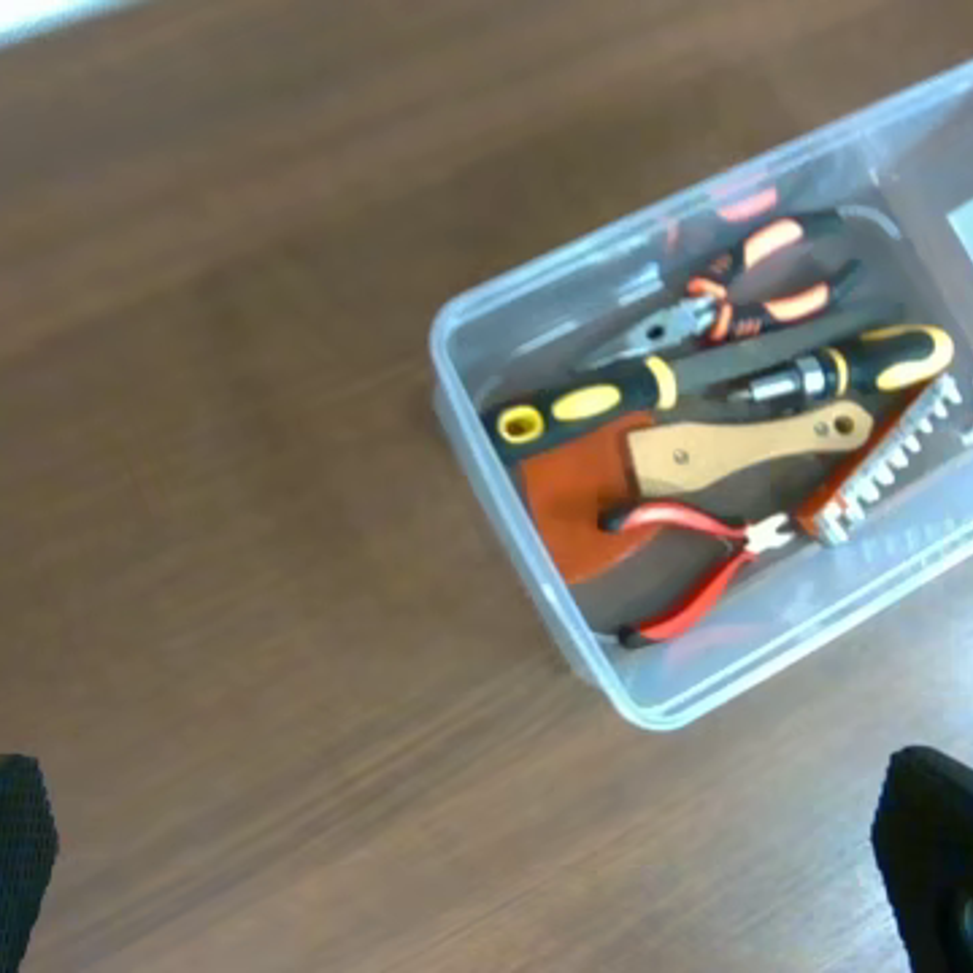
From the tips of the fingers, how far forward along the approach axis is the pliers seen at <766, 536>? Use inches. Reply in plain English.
The pliers seen at <766, 536> is 12.4 inches ahead.
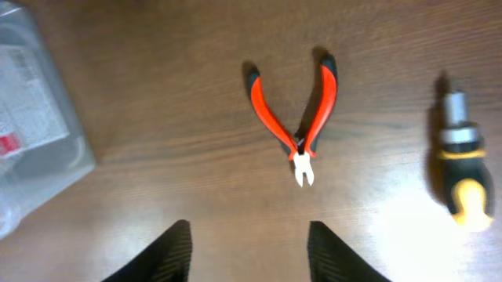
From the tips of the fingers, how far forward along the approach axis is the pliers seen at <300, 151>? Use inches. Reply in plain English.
The pliers seen at <300, 151> is 4.9 inches ahead.
